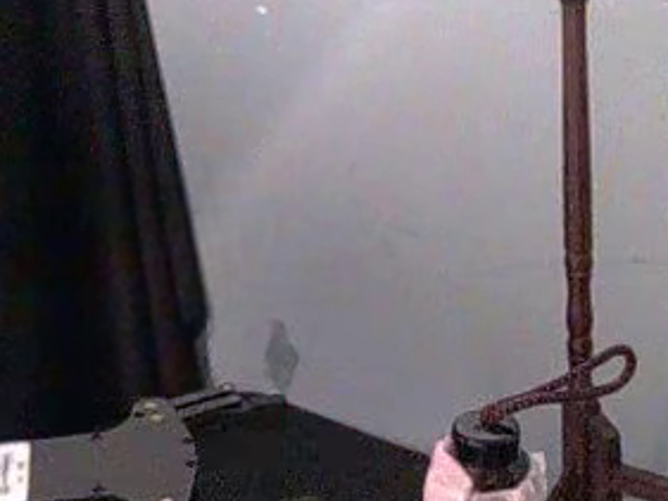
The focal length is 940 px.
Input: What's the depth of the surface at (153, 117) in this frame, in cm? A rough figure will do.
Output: 102 centimeters
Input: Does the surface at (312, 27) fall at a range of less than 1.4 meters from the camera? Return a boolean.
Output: True
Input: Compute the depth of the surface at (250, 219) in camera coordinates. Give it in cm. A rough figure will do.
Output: 93 centimeters
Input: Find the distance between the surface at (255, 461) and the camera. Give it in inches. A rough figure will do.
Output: 31 inches
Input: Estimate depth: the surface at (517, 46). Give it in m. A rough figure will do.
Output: 0.61 meters
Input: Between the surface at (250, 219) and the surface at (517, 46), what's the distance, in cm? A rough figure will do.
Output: 40 centimeters
